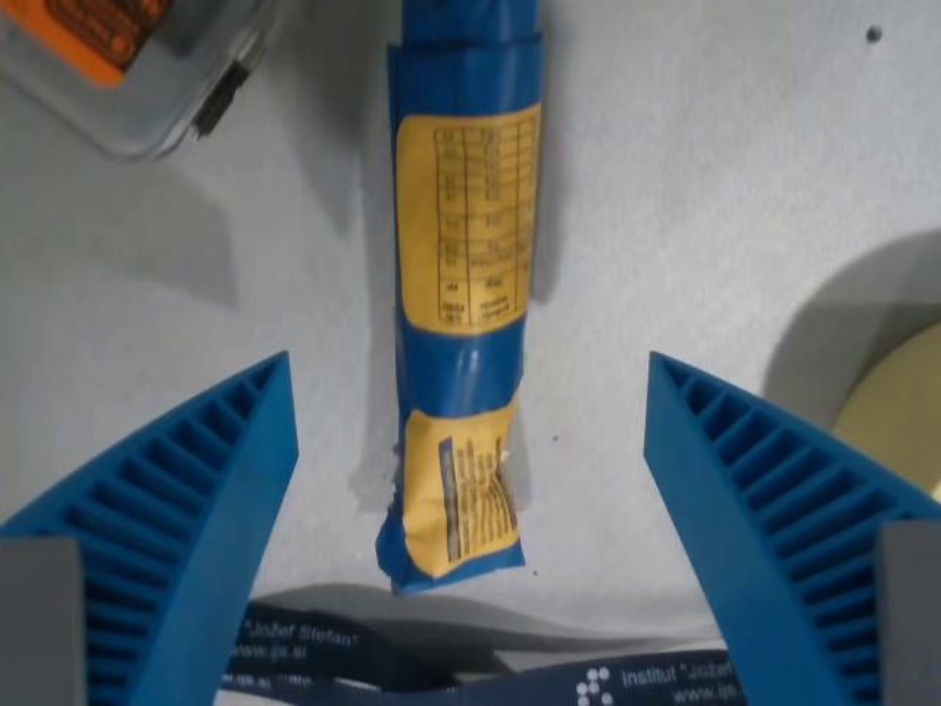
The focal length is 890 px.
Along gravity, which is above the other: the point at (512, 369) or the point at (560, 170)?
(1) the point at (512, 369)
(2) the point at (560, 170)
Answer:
1
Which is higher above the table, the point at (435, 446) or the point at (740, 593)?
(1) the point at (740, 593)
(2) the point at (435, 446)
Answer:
1
